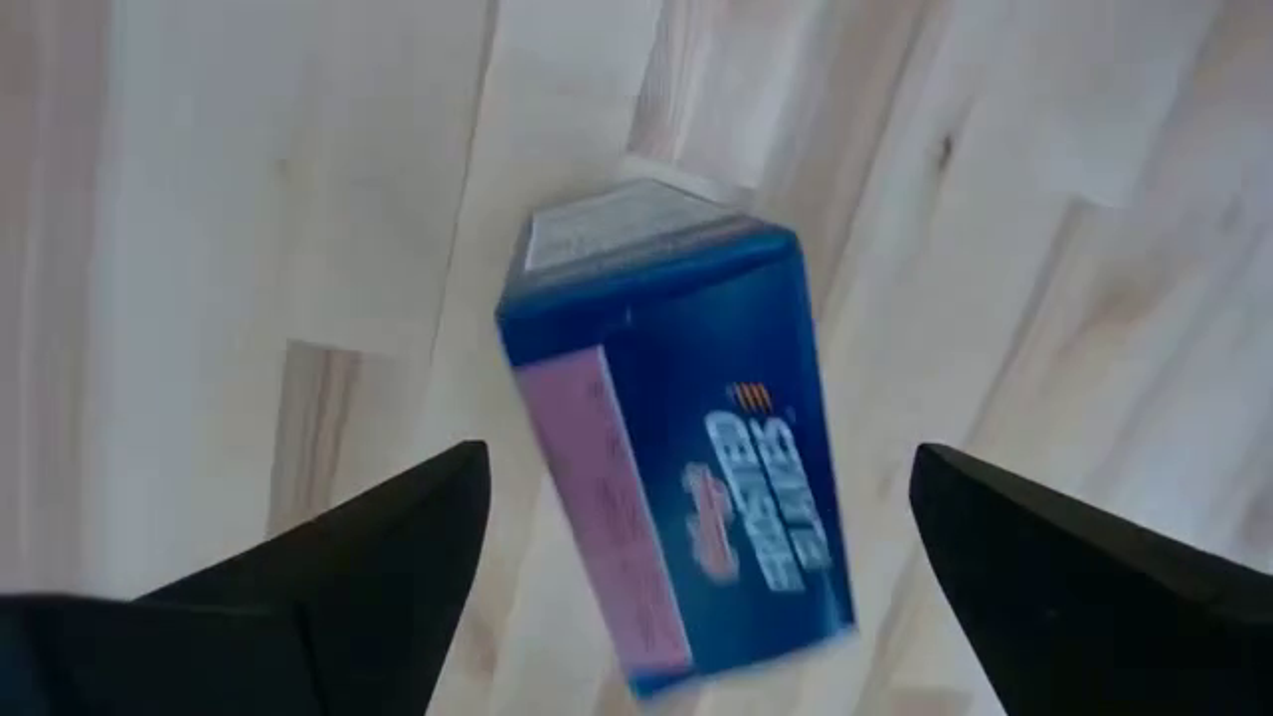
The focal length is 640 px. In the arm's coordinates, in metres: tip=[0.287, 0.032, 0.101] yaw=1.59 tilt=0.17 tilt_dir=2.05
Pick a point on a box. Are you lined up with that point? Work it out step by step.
Box: at (657, 321)
Where the gripper would land: (708, 470)
Error right in the image ≈ -0.012 m
Error up in the image ≈ 0.030 m
Image right, in the arm's axes = (cos(yaw), sin(yaw)) = (cos(1.59), sin(1.59)) = (-0.019, 1.000)
Image up, in the arm's axes = (-sin(yaw), cos(yaw)) = (-1.000, -0.019)
Move = error right × image right + error up × image up = -0.012 × (-0.019, 1.000) + 0.030 × (-1.000, -0.019) = (-0.030, -0.013) m
New position = tip + move = (0.287, 0.032) + (-0.030, -0.013) = (0.257, 0.019) m
Distance to move = √((-0.030)² + (-0.013)²) = 0.033 m
Lined up (within 0.02 m)? 0.033 ≥ 0.02, so no
